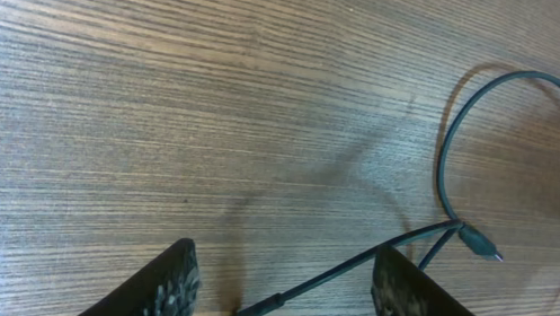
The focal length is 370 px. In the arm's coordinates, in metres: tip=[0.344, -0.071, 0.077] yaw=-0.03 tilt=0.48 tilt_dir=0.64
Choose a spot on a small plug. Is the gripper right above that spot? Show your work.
Small plug: at (473, 237)
Going straight down, the gripper lands at: (217, 170)
Error right in the image ≈ 0.181 m
Error up in the image ≈ -0.067 m
Image right, in the arm's axes = (cos(yaw), sin(yaw)) = (cos(-0.03), sin(-0.03)) = (1.000, -0.030)
Image up, in the arm's axes = (-sin(yaw), cos(yaw)) = (0.030, 1.000)
Move = error right × image right + error up × image up = 0.181 × (1.000, -0.030) + (-0.067) × (0.030, 1.000) = (0.179, -0.072) m
Goal = tip + move = (0.344, -0.071) + (0.179, -0.072) = (0.523, -0.143) m
Distance to move = √(0.179² + (-0.072)²) = 0.193 m
Lined up (within 0.02 m)? 0.193 ≥ 0.02, so no
